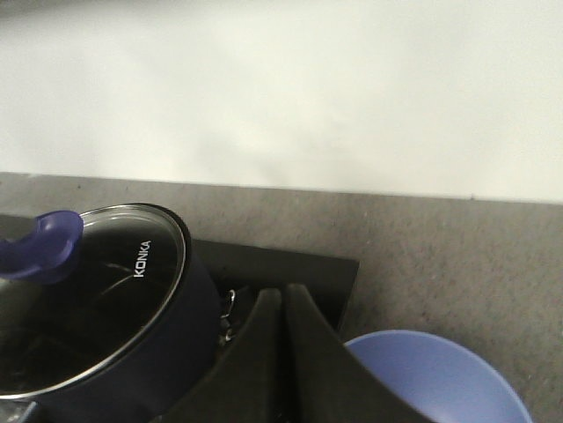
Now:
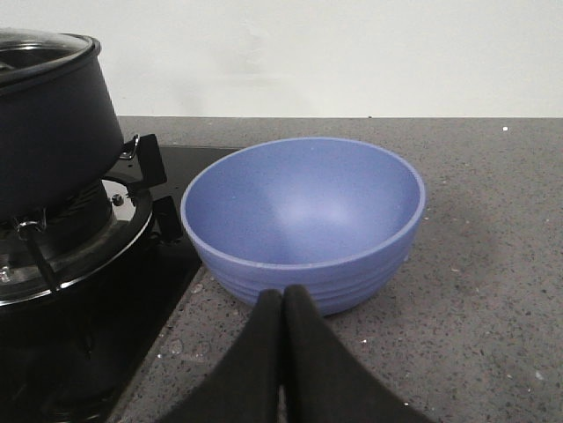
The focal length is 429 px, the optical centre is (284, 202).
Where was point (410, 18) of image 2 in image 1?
[523, 98]
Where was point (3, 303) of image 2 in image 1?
out of view
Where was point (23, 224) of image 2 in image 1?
out of view
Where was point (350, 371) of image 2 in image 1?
on the gripper
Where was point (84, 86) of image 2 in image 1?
[183, 312]
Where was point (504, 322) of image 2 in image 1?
out of view
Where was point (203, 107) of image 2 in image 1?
[288, 178]
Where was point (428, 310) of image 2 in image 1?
out of view
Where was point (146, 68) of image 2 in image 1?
[229, 148]
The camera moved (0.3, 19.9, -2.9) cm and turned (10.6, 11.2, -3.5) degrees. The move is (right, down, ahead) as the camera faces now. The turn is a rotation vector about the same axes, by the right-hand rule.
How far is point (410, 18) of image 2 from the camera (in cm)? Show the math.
In image 1: (523, 98)
Lens distortion: small
Without the rotation = (523, 98) rotated by (-10.6, -11.2, 3.5) degrees = (422, 195)
Disparity in y = 195 - 18 = 177 px
Pixels from centre = 195 - 202 = -7 px
Depth = (focal length · move down - pixels from centre · move ahead) / disparity = (429 · 19.9 - (-7) · (-2.9)) / 177 = (8537.1 - 20.3) / 177 = 8516.8 / 177 = 48.1 cm
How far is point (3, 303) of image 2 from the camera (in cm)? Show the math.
In image 1: out of view, so can't triangulate
Estimated depth ≈ 29.2 cm
